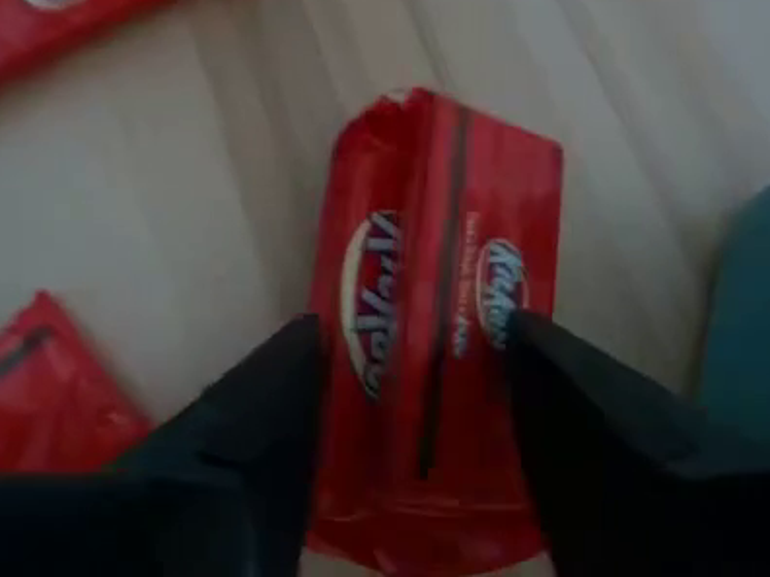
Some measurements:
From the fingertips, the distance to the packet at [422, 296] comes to 0.6 in.
